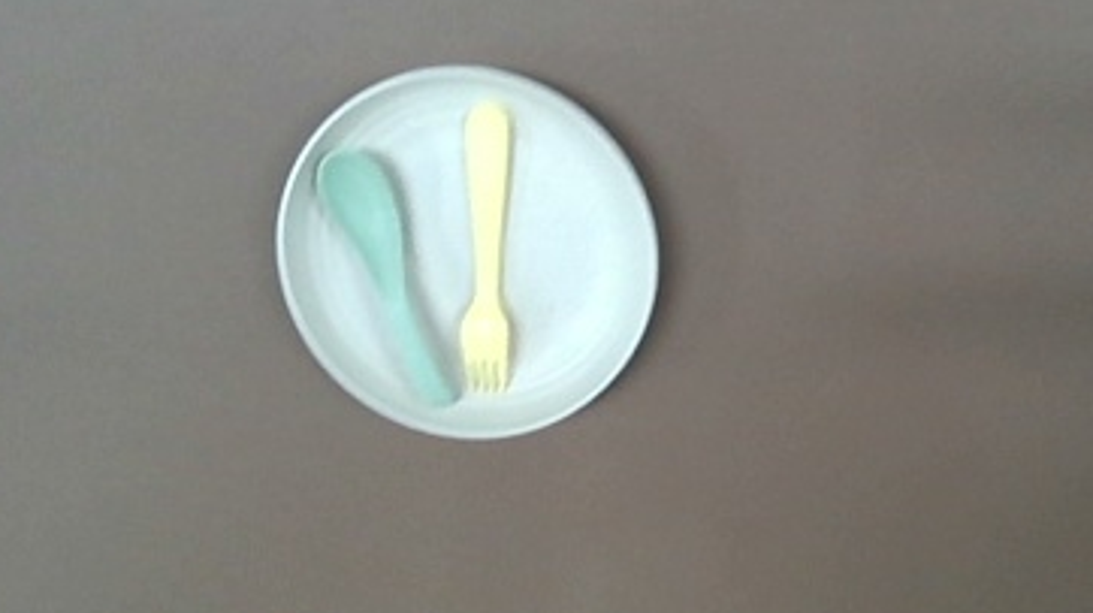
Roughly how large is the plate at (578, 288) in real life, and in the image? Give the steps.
Physical span ≈ 20.0 cm
Edges: (279, 252), (656, 252)
Span in the image = 656 - 279 = 377 px
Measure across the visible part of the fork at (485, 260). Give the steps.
Physical span ≈ 15.8 cm
Edges: (484, 391), (487, 101)
Span in the image = √((487 - 484)² + (391 - 101)²) = 290 px
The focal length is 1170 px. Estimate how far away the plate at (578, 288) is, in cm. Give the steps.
Distance = focal length · physical span / span in the image = 1170 · 20.0 / 377 = 62.1 cm
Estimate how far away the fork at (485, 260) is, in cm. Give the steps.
Distance = focal length · physical span / span in the image = 1170 · 15.8 / 290 = 63.7 cm
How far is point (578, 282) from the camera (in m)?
0.628
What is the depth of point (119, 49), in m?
0.604
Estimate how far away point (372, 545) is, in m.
0.677
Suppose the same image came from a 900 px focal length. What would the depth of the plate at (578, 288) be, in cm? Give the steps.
Distance = focal length · physical span / span in the image = 900 · 20.0 / 377 = 47.7 cm
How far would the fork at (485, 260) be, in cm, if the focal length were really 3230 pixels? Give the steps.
Distance = focal length · physical span / span in the image = 3230 · 15.8 / 290 = 176.0 cm
